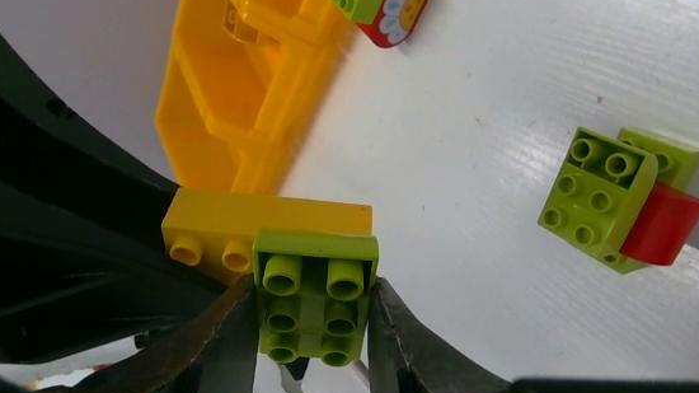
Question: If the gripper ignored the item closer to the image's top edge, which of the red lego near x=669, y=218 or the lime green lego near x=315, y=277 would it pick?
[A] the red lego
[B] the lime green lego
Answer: [B] the lime green lego

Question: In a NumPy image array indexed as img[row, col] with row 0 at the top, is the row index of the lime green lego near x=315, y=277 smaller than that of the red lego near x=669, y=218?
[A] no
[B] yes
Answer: [A] no

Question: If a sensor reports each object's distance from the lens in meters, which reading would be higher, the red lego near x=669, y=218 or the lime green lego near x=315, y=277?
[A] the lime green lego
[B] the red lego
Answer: [B] the red lego

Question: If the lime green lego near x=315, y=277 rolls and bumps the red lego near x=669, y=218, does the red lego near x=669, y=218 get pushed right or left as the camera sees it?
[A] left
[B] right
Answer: [B] right

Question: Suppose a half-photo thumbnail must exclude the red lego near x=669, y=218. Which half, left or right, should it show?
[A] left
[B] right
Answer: [A] left

